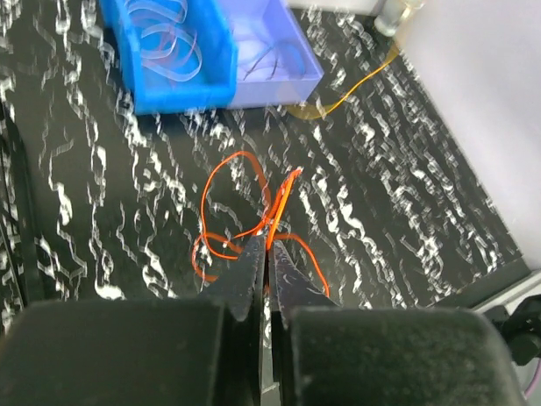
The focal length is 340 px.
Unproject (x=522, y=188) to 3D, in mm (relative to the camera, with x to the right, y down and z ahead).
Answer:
(559, -33, 745)

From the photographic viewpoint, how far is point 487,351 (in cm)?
3.2

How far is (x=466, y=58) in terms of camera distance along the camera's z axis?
792mm

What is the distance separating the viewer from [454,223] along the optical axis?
68.7cm

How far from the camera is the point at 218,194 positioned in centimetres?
51.7

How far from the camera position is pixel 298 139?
24.52 inches

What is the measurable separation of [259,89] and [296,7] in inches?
13.98

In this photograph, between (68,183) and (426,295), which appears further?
(426,295)

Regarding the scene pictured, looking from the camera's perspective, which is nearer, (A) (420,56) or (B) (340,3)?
(B) (340,3)

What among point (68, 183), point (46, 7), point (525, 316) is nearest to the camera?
point (525, 316)

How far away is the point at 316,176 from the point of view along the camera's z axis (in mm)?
602

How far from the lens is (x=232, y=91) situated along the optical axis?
1.760 ft

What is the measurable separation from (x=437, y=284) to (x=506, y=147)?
385 millimetres

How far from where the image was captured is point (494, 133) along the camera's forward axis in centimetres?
76.9

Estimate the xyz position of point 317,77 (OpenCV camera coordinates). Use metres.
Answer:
(0.084, -0.222, 0.602)

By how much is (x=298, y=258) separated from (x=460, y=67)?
2.926 ft

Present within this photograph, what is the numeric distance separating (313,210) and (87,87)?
1.304 ft
